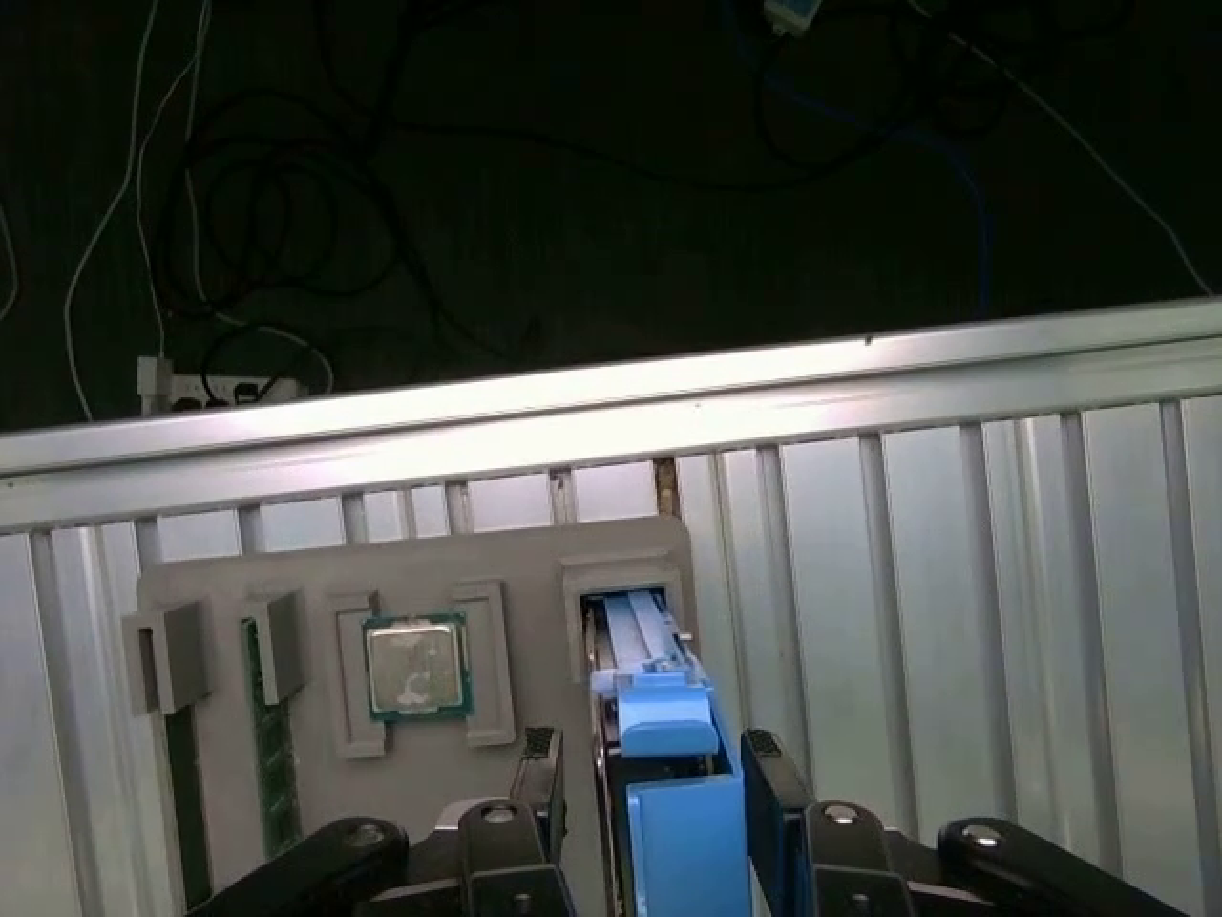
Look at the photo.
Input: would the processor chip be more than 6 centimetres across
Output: no
